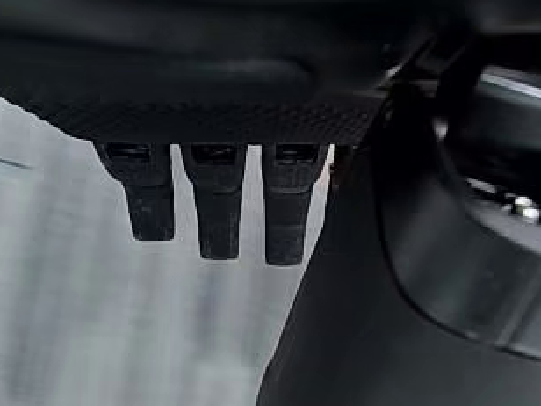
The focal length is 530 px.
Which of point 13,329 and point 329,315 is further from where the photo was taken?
point 13,329

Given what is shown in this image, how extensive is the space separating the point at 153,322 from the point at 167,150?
0.519 meters

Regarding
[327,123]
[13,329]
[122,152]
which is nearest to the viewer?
[327,123]

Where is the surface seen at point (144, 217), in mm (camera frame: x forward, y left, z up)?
(168, 39, -5)

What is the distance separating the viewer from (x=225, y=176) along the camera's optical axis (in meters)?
0.143

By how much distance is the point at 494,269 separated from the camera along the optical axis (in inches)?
2.02

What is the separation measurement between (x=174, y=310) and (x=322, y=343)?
58.9cm

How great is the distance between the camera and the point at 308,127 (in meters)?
0.086

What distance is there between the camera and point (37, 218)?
1.857ft

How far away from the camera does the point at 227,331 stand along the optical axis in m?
0.667

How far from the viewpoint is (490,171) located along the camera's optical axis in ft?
0.191

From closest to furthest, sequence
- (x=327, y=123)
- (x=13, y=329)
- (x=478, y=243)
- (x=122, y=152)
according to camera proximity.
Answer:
(x=478, y=243)
(x=327, y=123)
(x=122, y=152)
(x=13, y=329)

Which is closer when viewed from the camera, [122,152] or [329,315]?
[329,315]

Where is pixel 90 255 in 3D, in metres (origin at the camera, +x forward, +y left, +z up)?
(0.591, 0.200, -0.059)

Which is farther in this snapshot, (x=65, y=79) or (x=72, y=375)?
(x=72, y=375)

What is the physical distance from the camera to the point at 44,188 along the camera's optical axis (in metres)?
0.572

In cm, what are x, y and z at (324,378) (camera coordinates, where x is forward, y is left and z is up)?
(6.8, -0.7, -2.3)

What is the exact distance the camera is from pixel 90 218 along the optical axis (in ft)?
1.948

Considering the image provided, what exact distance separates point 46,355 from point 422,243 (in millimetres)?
585

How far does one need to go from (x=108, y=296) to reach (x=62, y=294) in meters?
0.049

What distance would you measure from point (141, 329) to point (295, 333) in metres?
0.573

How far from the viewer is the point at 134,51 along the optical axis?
56 mm

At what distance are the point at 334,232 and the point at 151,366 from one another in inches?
23.61
